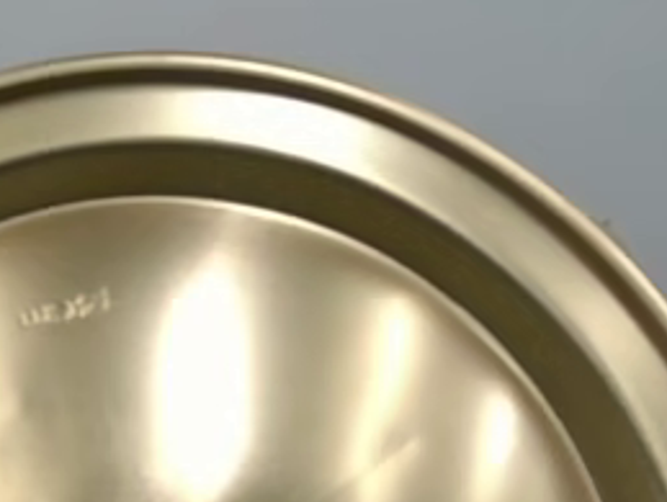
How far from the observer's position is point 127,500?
14.0cm

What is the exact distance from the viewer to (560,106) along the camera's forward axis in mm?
440

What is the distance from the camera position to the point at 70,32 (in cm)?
43.1

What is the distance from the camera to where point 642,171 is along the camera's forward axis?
1.434 ft

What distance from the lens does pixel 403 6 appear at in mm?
439

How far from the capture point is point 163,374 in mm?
145

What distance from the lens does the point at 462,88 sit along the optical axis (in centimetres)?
44.1

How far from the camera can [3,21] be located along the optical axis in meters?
0.429

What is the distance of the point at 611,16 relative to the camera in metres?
0.438
